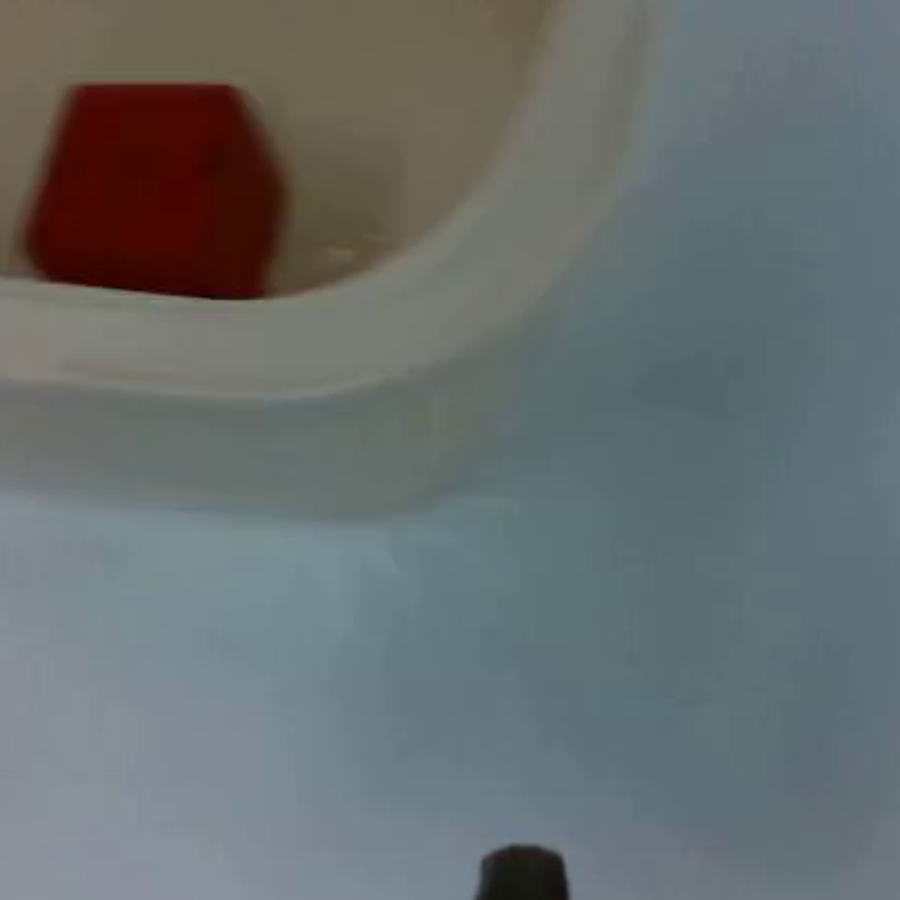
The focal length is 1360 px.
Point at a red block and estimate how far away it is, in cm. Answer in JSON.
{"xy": [160, 189], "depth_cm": 37.6}
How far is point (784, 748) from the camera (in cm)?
38.1
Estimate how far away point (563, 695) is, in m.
0.386
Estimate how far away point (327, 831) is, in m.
0.376
